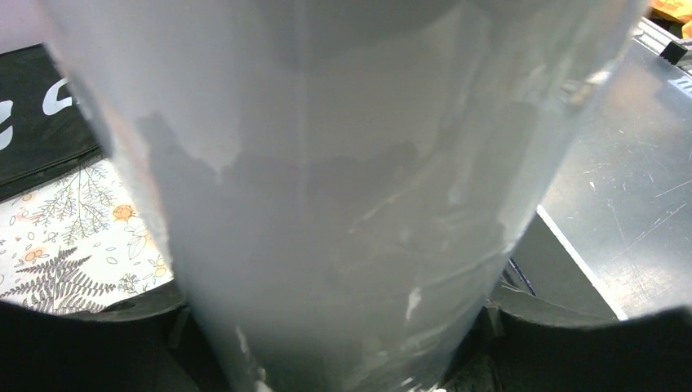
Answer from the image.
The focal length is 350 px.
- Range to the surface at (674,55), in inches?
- Estimated at 21.7 in.
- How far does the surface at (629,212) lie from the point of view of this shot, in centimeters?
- Its depth is about 37.5 cm.
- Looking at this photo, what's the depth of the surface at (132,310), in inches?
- I'd estimate 2.8 in.
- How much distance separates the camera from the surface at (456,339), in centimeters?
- 8.5 cm from the camera.
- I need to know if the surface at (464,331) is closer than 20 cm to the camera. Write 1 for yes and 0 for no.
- 1
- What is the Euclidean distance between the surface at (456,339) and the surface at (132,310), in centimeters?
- Roughly 7.3 cm.
